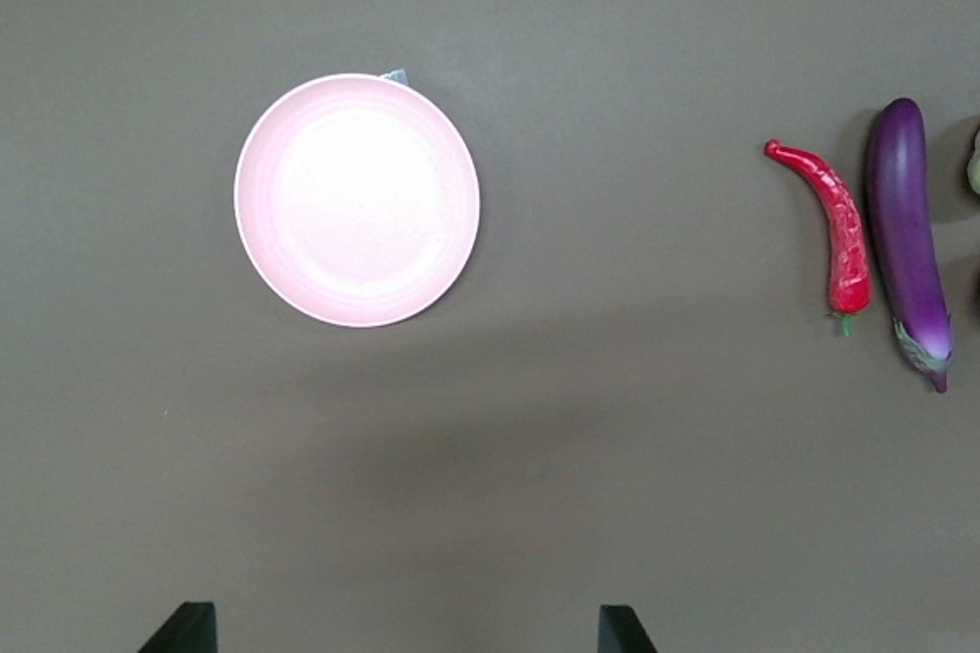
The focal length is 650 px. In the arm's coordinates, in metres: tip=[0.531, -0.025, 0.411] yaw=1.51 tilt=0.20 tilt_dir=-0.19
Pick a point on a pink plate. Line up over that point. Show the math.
Pink plate: at (358, 201)
Spot straight below the gripper: (450, 309)
Offset right in the image ≈ -0.076 m
Offset up in the image ≈ 0.094 m
Image right, in the arm's axes = (cos(yaw), sin(yaw)) = (cos(1.51), sin(1.51)) = (0.061, 0.998)
Image up, in the arm's axes = (-sin(yaw), cos(yaw)) = (-0.998, 0.061)
Move = offset right × image right + offset up × image up = -0.076 × (0.061, 0.998) + 0.094 × (-0.998, 0.061) = (-0.098, -0.070) m
New position = tip + move = (0.531, -0.025) + (-0.098, -0.070) = (0.433, -0.095) m
Length of the move = √((-0.098)² + (-0.070)²) = 0.120 m
Lined up to begin with (within 0.02 m)? 0.120 ≥ 0.02, so no
